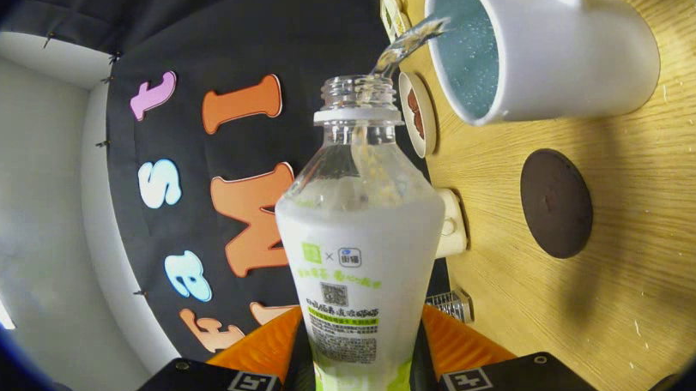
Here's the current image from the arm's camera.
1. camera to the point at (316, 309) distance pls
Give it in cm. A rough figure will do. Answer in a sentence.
The point at (316, 309) has a depth from the camera of 10 cm.
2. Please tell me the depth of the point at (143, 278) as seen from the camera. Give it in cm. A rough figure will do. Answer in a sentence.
The point at (143, 278) is at a depth of 96 cm.
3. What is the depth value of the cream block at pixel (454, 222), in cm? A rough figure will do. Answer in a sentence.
In this image, the depth of the cream block at pixel (454, 222) is roughly 46 cm.
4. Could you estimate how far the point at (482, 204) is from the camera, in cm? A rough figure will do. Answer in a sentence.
The z-distance from the camera to the point at (482, 204) is 40 cm.
